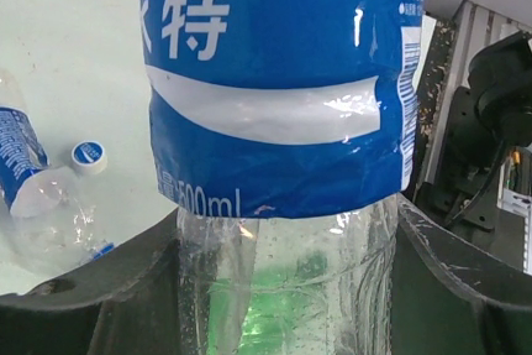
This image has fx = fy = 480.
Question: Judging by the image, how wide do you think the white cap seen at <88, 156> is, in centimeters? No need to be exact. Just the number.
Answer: 3

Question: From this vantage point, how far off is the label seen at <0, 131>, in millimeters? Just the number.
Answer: 383

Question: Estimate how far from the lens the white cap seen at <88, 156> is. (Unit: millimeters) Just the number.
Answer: 445

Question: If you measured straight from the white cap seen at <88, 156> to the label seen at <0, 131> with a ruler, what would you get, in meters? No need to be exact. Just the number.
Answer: 0.08

